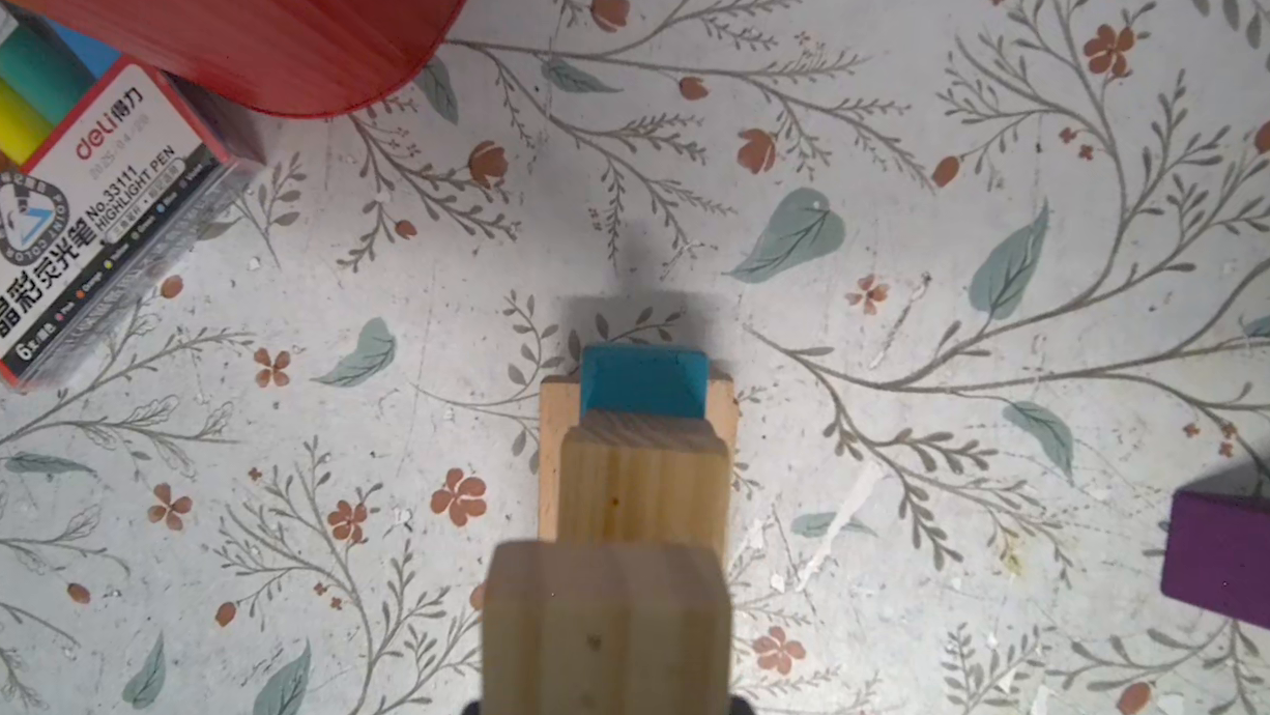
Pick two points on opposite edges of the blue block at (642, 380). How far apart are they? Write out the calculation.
Actual size: about 2.9 cm
Edge pixels: (581, 379), (707, 382)
Size in the image = sqrt((707 - 581)^2 + (382 - 379)^2) = 126 px
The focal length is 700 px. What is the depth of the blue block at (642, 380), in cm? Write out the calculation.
Depth = focal length * actual size / size in the image = 700 * 2.9 / 126 = 16.1 cm
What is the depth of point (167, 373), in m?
0.217
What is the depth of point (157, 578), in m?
0.223
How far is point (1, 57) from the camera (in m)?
0.195
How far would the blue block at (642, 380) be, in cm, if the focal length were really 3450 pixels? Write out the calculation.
Depth = focal length * actual size / size in the image = 3450 * 2.9 / 126 = 79.4 cm
